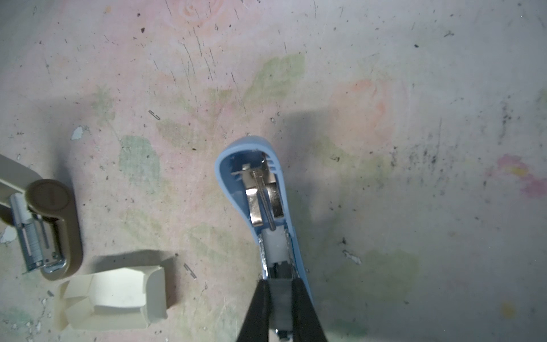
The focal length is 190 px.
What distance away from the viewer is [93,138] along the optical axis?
155 millimetres

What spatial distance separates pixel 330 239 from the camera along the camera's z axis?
0.119 meters

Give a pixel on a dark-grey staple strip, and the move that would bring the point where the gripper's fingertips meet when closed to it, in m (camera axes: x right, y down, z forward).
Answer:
(281, 298), offset (0.002, -0.002, -0.012)

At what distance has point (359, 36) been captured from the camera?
0.132 m

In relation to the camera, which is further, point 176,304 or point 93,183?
point 93,183

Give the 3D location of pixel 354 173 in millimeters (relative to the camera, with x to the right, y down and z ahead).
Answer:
(48, -3, 122)

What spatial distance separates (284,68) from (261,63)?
1.8 cm

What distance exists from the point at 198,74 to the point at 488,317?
0.230 meters

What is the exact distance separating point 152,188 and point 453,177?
0.651 feet

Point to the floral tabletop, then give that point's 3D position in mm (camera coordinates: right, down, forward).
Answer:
(414, 118), at (85, -35, 120)

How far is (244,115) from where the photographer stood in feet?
0.452

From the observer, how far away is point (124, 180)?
147mm

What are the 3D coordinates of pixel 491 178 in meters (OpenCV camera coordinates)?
(0.122, -0.001, 0.110)

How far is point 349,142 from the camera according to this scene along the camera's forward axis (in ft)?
0.408

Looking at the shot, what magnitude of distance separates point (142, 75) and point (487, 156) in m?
0.245

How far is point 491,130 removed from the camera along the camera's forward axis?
0.113 m

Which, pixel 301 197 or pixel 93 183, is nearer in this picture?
pixel 301 197

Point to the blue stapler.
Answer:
[251, 177]

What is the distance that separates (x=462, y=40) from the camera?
0.399 ft
